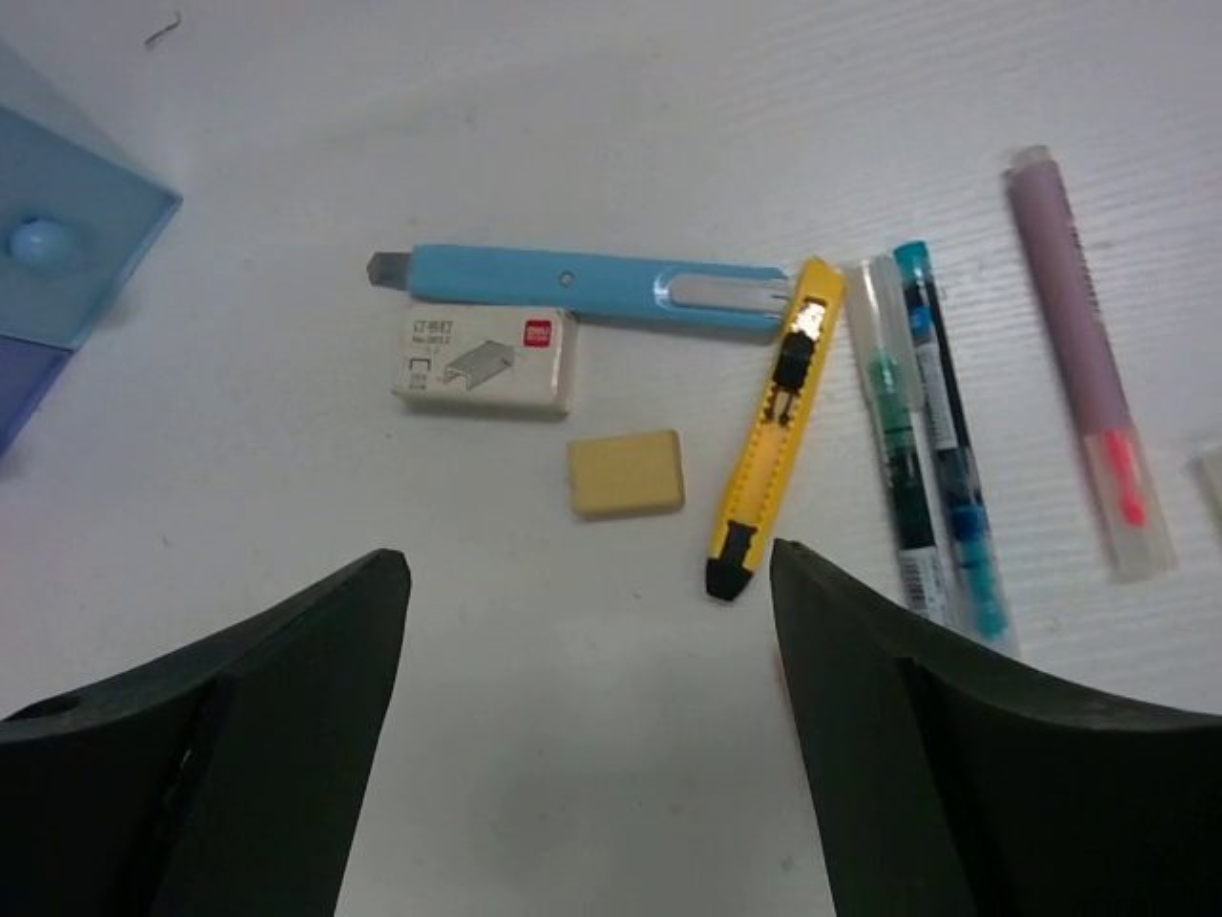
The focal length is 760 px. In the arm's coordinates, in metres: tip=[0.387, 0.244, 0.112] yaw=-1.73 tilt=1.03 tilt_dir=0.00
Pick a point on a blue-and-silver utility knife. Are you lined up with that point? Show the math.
Blue-and-silver utility knife: at (739, 297)
Where the gripper would land if lowered straight down: (666, 562)
Offset right in the picture ≈ 0.026 m
Offset up in the picture ≈ 0.075 m
Picture right, in the arm's axes = (cos(yaw), sin(yaw)) = (cos(-1.73), sin(-1.73)) = (-0.159, -0.987)
Picture up, in the arm's axes = (-sin(yaw), cos(yaw)) = (0.987, -0.159)
Move = offset right * picture right + offset up * picture up = 0.026 * (-0.159, -0.987) + 0.075 * (0.987, -0.159) = (0.070, -0.038) m
Goal = tip + move = (0.387, 0.244) + (0.070, -0.038) = (0.457, 0.206) m
Length of the move = sqrt(0.070^2 + (-0.038)^2) = 0.080 m
Lined up (within 0.02 m)? 0.080 >= 0.02, so no
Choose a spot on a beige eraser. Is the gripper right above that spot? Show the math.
Beige eraser: at (621, 476)
Where the gripper would land if lowered straight down: (666, 562)
Offset right in the picture ≈ -0.010 m
Offset up in the picture ≈ 0.025 m
Picture right, in the arm's axes = (cos(yaw), sin(yaw)) = (cos(-1.73), sin(-1.73)) = (-0.159, -0.987)
Picture up, in the arm's axes = (-sin(yaw), cos(yaw)) = (0.987, -0.159)
Move = offset right * picture right + offset up * picture up = -0.010 * (-0.159, -0.987) + 0.025 * (0.987, -0.159) = (0.026, 0.006) m
Goal = tip + move = (0.387, 0.244) + (0.026, 0.006) = (0.413, 0.250) m
Length of the move = sqrt(0.026^2 + 0.006^2) = 0.027 m
Lined up (within 0.02 m)? 0.027 >= 0.02, so no
